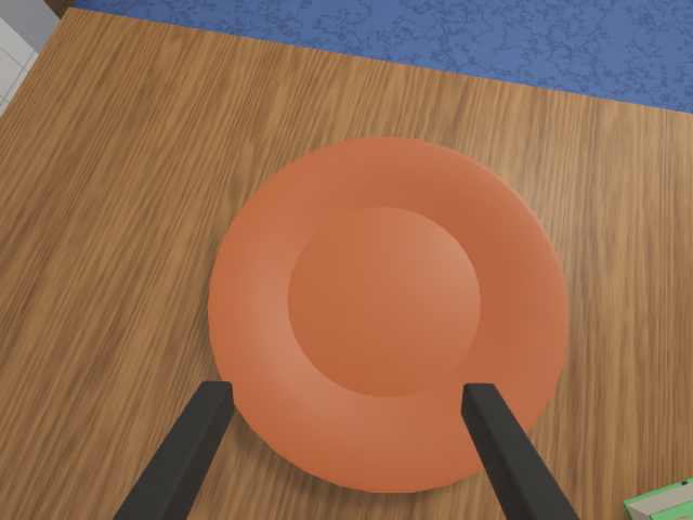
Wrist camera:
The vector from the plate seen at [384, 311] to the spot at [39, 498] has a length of 0.260 meters.
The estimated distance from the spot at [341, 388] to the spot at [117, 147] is 0.279 meters.
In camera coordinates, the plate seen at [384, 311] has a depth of 0.262 meters.
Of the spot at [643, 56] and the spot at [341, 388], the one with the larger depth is the spot at [643, 56].
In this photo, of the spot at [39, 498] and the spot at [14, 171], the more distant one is the spot at [14, 171].
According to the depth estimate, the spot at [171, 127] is 0.321 meters from the camera.
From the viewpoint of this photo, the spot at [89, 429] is 0.251 meters away.
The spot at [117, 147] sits 0.317 meters from the camera.
